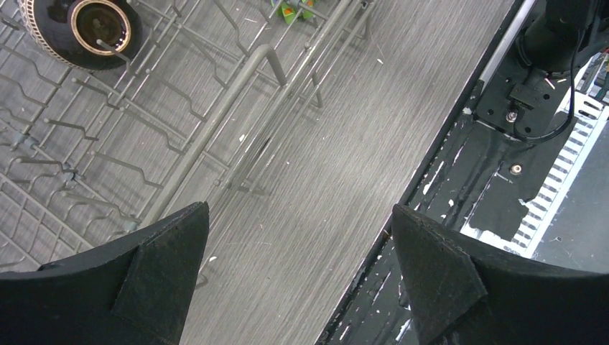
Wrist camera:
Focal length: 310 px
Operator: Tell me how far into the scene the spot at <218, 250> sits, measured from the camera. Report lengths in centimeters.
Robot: 35.6 centimeters
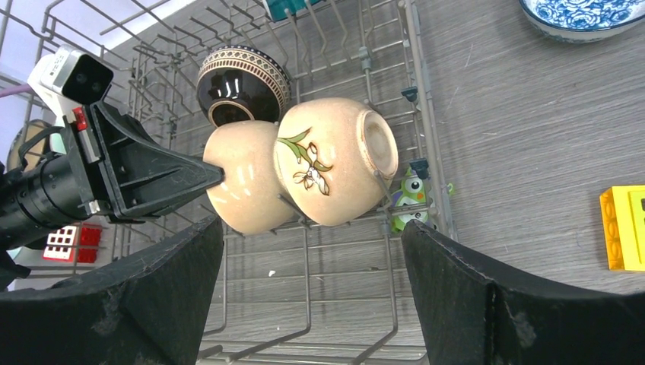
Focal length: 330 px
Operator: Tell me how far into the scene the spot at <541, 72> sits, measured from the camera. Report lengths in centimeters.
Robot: 32.5 centimeters
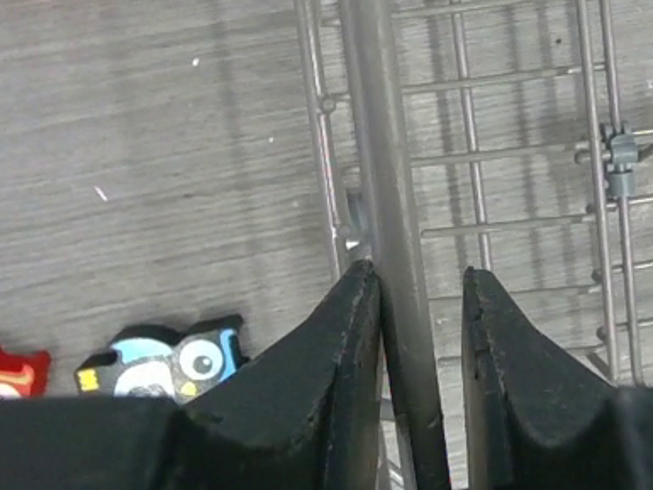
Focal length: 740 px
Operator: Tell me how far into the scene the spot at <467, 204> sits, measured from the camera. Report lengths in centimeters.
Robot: 32.9 centimeters
